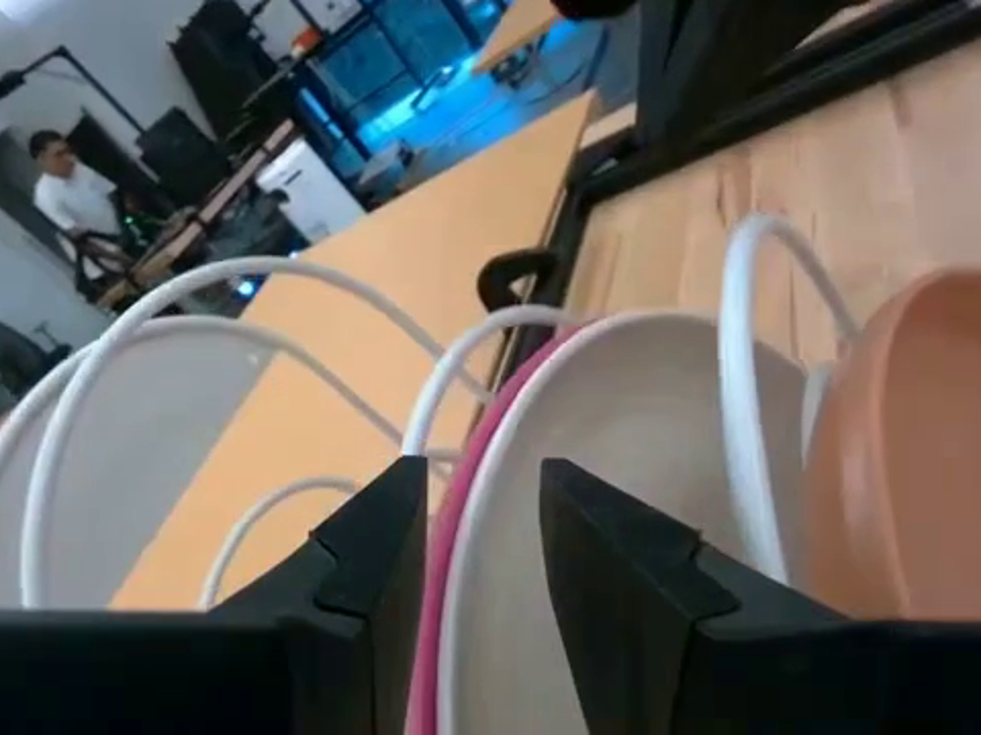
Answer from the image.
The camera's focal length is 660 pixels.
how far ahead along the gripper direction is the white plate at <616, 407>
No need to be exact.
Approx. 2 inches
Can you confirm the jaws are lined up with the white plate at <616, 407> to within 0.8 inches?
No
